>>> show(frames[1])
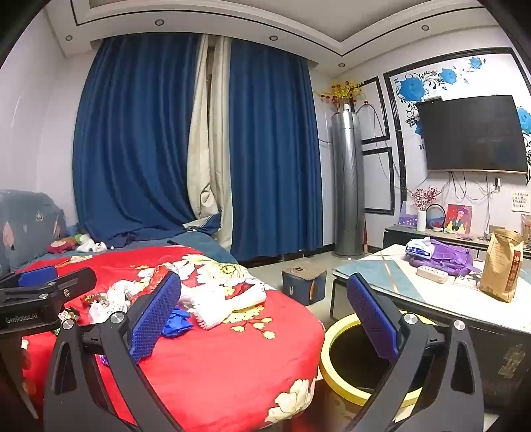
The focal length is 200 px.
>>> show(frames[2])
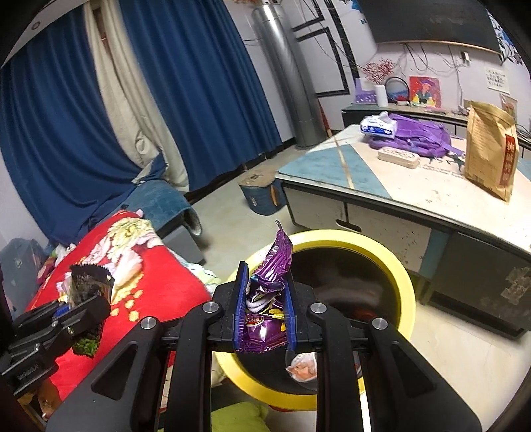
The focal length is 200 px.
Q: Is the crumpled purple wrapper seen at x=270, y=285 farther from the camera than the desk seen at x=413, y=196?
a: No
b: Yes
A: a: No
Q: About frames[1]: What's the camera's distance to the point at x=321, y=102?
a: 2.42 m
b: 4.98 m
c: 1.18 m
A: a: 2.42 m
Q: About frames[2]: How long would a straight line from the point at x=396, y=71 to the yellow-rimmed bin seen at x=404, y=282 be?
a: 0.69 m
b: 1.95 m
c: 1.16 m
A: b: 1.95 m
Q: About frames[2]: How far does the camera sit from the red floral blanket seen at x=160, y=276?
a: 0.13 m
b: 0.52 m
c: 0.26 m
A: c: 0.26 m
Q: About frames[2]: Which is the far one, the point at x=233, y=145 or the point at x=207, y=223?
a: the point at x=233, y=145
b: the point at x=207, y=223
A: a: the point at x=233, y=145
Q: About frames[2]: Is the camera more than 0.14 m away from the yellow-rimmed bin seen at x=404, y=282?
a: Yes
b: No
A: a: Yes
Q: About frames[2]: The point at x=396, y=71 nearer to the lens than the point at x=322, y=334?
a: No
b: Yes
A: a: No
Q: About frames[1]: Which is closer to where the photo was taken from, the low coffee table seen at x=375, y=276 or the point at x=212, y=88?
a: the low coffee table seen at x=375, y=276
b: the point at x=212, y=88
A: a: the low coffee table seen at x=375, y=276
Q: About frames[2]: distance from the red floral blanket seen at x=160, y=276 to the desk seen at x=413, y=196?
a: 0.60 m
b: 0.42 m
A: a: 0.60 m
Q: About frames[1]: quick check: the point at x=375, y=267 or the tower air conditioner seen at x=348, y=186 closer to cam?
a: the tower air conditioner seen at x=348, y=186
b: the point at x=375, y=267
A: b: the point at x=375, y=267
